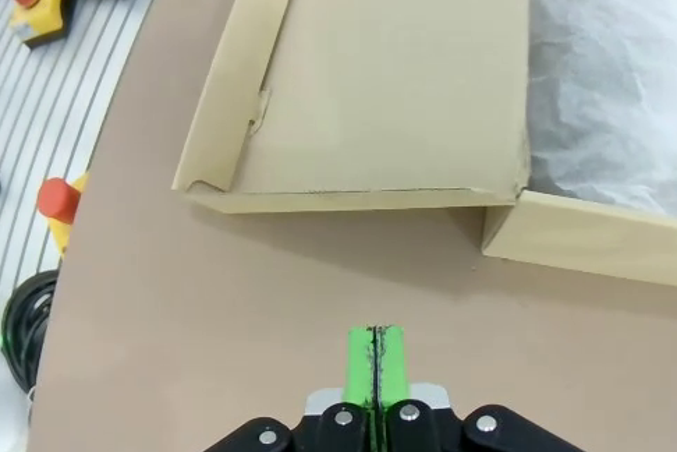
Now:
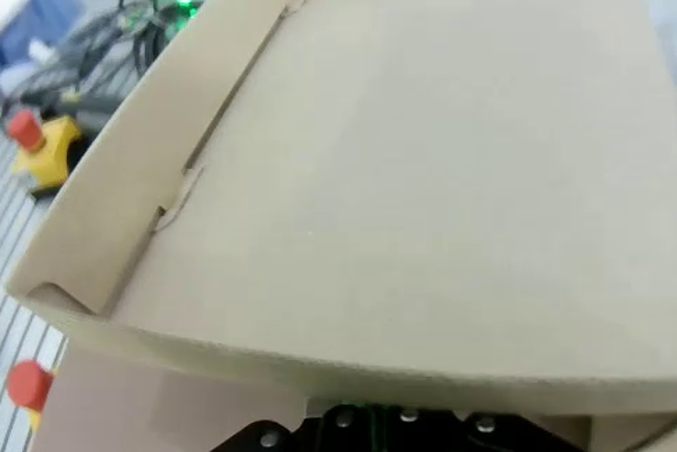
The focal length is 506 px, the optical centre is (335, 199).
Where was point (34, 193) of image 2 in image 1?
[29, 41]
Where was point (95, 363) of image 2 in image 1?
[118, 173]
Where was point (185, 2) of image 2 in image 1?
out of view
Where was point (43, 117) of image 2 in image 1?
out of view
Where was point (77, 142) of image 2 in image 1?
out of view
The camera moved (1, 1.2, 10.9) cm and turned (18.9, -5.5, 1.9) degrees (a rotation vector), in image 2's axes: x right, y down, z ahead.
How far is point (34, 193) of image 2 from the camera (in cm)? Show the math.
Same point in image 1: (29, 41)
Lens distortion: too large to triangulate
Depth by eye: about 55.8 cm
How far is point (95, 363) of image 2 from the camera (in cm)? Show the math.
Same point in image 1: (118, 173)
Lens distortion: too large to triangulate
Depth by eye: about 27.5 cm
